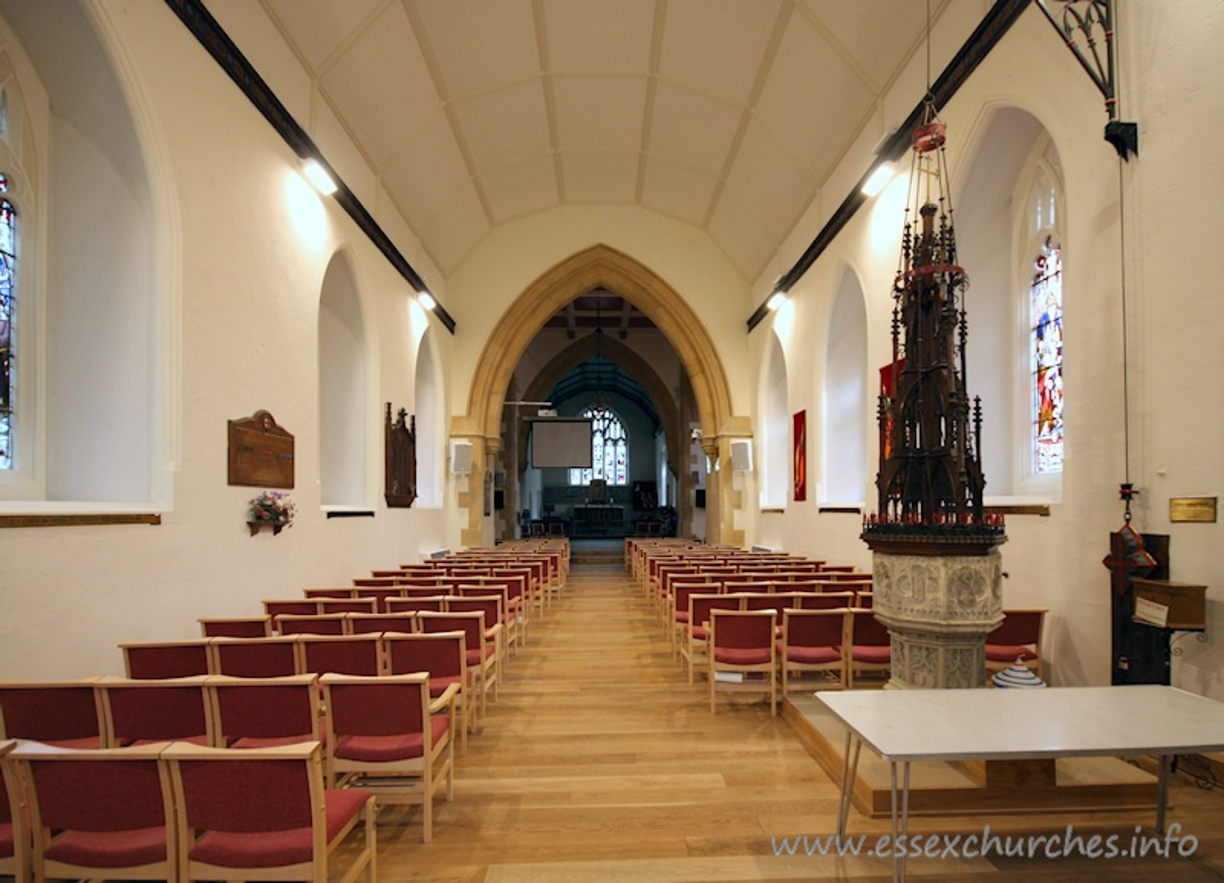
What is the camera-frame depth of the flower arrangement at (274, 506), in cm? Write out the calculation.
Edges: (248, 508), (294, 508)
True span across the view: about 37.7 cm
Apparent span = 294 - 248 = 46 px
Focal length: about 680 px
Distance = focal length * true span / apparent span = 680 * 37.7 / 46 = 557.3 cm
